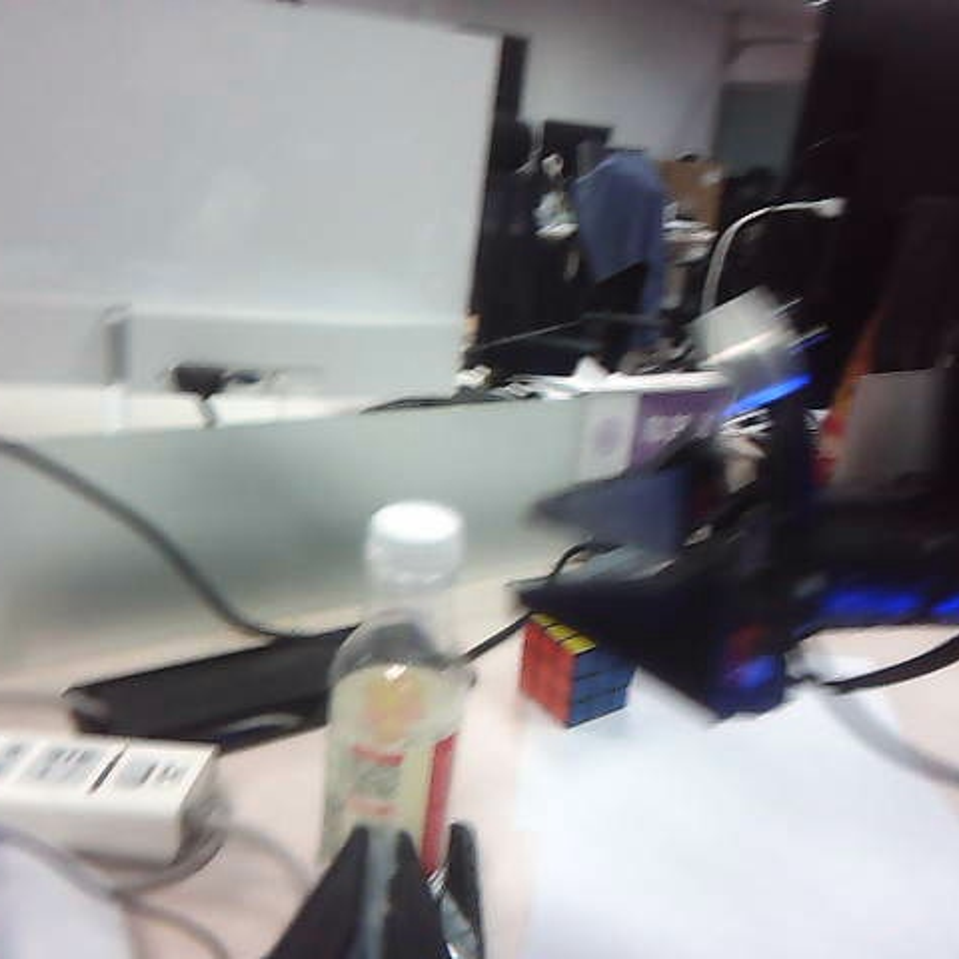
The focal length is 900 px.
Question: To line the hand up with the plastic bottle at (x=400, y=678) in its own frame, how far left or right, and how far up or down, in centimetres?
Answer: You'd move 2.3 centimetres to the left and 18.6 centimetres down.

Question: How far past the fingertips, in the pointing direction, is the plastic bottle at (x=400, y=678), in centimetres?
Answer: 23.8 centimetres ahead.

